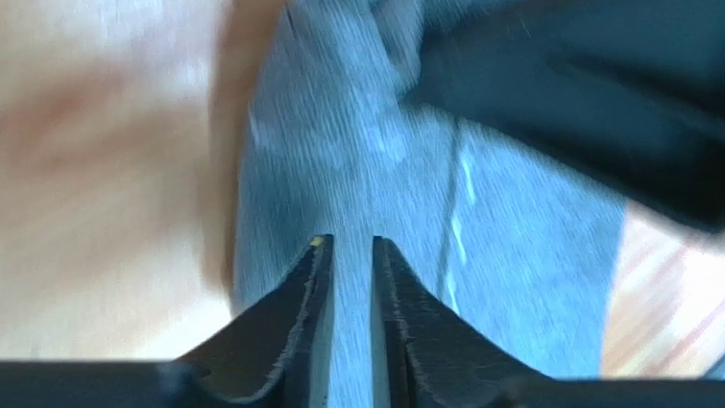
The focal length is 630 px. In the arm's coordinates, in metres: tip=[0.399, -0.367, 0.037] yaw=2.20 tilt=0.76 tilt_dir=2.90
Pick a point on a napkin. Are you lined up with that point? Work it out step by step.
Napkin: pixel (367, 168)
Going straight down, the gripper lands at: (331, 238)
Gap right in the image ~ 0.010 m
Gap up in the image ~ 0.017 m
Image right, in the arm's axes = (cos(yaw), sin(yaw)) = (cos(2.20), sin(2.20)) = (-0.589, 0.808)
Image up, in the arm's axes = (-sin(yaw), cos(yaw)) = (-0.808, -0.589)
Move = gap right * image right + gap up * image up = 0.010 * (-0.589, 0.808) + 0.017 * (-0.808, -0.589) = (-0.020, -0.002) m
New position = tip + move = (0.399, -0.367) + (-0.020, -0.002) = (0.379, -0.369) m
Distance to move = sqrt((-0.020)**2 + (-0.002)**2) = 0.02010 m
Lined up (within 0.02 m)? 0.02010 >= 0.02, so no
